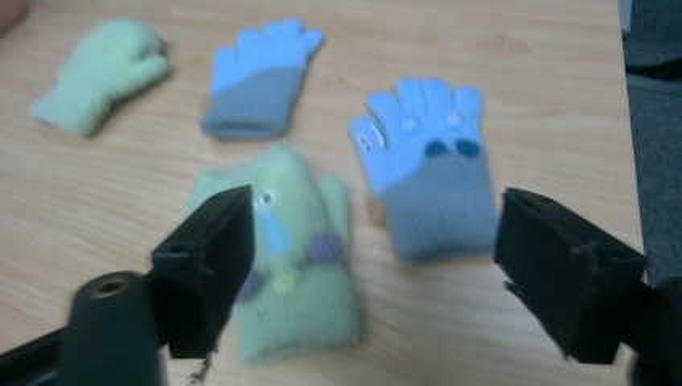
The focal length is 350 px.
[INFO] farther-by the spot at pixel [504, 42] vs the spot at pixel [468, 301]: 9.8 cm
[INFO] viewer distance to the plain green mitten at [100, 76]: 26.5 cm
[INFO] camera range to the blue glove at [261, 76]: 25.5 cm
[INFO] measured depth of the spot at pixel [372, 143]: 21.7 cm
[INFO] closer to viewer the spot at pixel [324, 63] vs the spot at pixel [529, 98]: The spot at pixel [529, 98]
